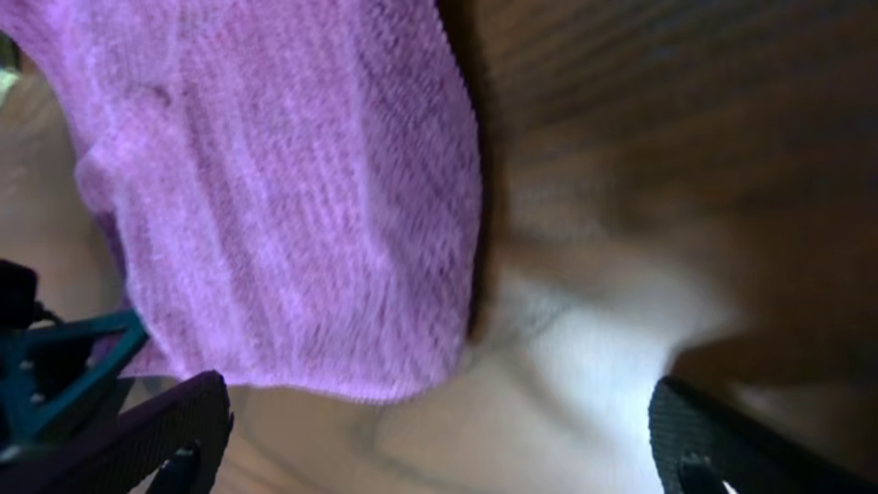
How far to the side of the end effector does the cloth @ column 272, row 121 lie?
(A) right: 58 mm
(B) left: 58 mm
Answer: B
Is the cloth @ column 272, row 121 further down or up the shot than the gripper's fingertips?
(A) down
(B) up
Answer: B
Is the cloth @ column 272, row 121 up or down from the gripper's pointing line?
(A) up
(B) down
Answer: A
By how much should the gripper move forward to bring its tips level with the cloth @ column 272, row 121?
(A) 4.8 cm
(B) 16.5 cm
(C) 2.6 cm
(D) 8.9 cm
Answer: D
